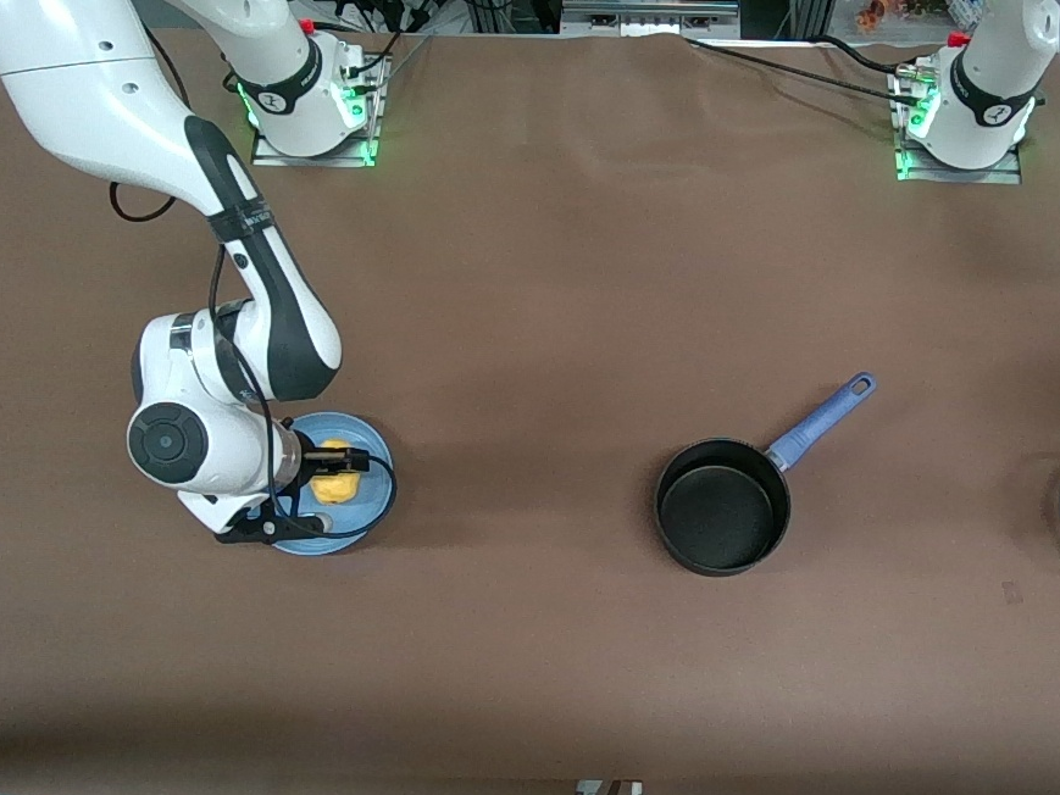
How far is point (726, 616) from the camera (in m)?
1.029
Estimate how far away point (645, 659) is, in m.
1.012
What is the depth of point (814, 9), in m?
2.038
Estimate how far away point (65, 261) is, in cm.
120.4
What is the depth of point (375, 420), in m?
1.121
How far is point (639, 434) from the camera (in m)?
1.112
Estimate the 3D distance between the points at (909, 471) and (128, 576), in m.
1.054
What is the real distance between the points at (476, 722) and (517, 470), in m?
0.330
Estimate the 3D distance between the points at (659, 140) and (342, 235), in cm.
51.3
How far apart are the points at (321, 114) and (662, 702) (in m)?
0.993
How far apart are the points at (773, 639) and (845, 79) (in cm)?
90.6
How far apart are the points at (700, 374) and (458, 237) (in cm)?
42.8
